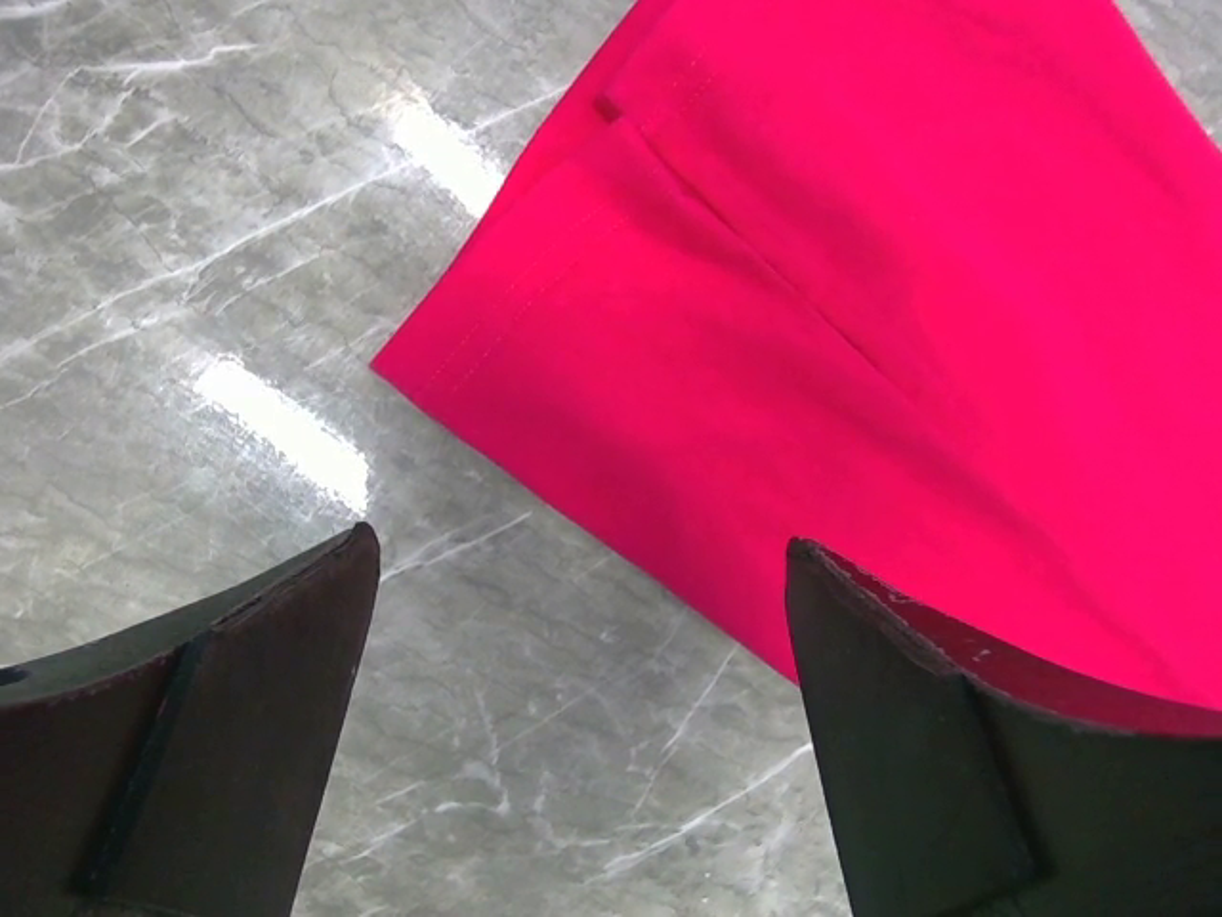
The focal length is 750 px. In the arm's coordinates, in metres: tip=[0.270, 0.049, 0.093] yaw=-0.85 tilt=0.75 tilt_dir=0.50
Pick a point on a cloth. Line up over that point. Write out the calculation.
Cloth: pixel (854, 277)
Where the gripper would land: (538, 480)
Gap right in the picture ≈ 0.097 m
Gap up in the picture ≈ 0.062 m
Picture right, in the arm's axes = (cos(yaw), sin(yaw)) = (cos(-0.85), sin(-0.85)) = (0.660, -0.751)
Picture up, in the arm's axes = (-sin(yaw), cos(yaw)) = (0.751, 0.660)
Move = gap right × picture right + gap up × picture up = 0.097 × (0.660, -0.751) + 0.062 × (0.751, 0.660) = (0.111, -0.032) m
Target = tip + move = (0.270, 0.049) + (0.111, -0.032) = (0.381, 0.017) m
Distance to move = √(0.111² + (-0.032)²) = 0.116 m
Lined up already (within 0.02 m)? 0.116 ≥ 0.02, so no
